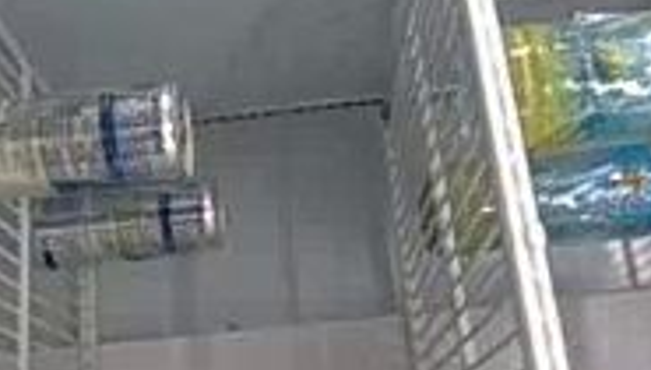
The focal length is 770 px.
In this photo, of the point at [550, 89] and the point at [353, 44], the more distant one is the point at [353, 44].
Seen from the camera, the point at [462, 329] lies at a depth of 46.8 centimetres.
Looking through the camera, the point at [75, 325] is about 65.1 centimetres away.
